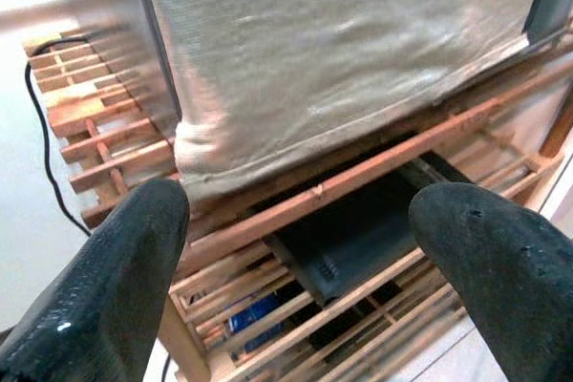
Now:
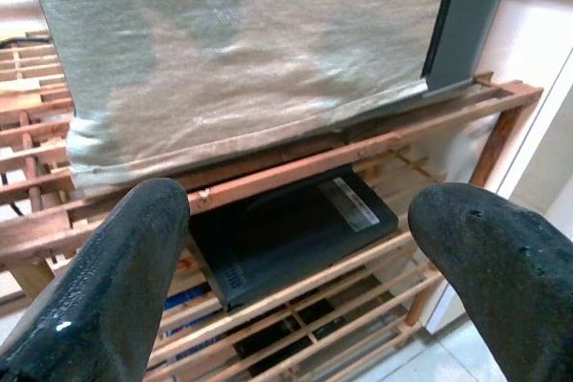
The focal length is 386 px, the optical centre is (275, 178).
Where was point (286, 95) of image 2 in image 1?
[397, 71]
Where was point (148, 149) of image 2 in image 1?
[261, 149]
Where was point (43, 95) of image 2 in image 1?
[103, 99]
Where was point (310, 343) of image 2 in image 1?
[389, 324]
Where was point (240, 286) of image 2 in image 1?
[334, 279]
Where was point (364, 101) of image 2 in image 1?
[469, 68]
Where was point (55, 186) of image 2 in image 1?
hidden
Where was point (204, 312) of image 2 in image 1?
[297, 308]
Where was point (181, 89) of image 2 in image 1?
[298, 77]
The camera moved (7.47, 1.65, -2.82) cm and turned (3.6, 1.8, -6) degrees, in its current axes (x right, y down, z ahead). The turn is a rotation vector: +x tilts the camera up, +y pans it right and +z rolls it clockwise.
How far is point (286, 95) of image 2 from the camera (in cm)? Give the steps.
In image 1: (397, 71)
Lens distortion: small
With the camera's turn undone = (397, 71) rotated by (-3.6, -1.8, 6) degrees = (391, 110)
Shift in x = 391 - 286 = 105 px
Pixels from centre = 391 - 275 = 116 px
Depth = (focal length * move right - pixels from centre * move ahead) / shift = (386 * 7.47 - 116 * (-2.82)) / 105 = (2883.42 - (-327.12)) / 105 = 3210.54 / 105 = 30.6 cm
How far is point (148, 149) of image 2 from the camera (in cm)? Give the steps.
In image 1: (261, 149)
Lens distortion: small
With the camera's turn undone = (261, 149) rotated by (-3.6, -1.8, 6) degrees = (251, 171)
Shift in x = 251 - 148 = 103 px
Pixels from centre = 251 - 275 = -24 px
Depth = (focal length * move right - pixels from centre * move ahead) / shift = (386 * 7.47 - (-24) * (-2.82)) / 103 = (2883.42 - 67.68) / 103 = 2815.74 / 103 = 27.3 cm
